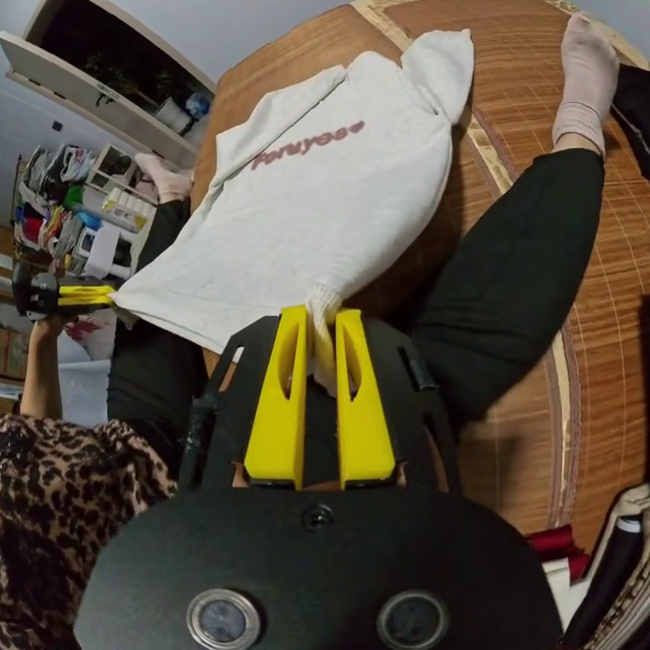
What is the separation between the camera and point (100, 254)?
1851 millimetres

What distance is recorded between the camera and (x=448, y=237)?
1.076 feet

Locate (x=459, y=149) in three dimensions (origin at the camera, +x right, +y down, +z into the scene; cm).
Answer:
(22.2, -28.8, 34.6)

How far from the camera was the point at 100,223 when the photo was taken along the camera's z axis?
1838 mm

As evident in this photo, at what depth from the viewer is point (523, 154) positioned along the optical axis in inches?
11.68

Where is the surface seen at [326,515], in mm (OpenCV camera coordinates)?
(0, 41, 48)

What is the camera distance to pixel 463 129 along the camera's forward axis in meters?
0.347

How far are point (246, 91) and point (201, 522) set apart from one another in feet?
3.885

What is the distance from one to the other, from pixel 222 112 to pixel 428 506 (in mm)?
1212

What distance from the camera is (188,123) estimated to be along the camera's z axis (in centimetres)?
218.4

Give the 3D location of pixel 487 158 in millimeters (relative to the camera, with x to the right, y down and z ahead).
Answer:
(262, -267, 327)

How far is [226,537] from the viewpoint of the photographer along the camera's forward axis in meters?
0.042

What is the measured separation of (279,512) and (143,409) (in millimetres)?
506

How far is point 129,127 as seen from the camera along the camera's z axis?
1378 mm

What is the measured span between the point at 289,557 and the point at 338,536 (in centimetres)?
1.1

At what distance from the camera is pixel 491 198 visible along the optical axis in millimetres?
316

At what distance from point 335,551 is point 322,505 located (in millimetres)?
11
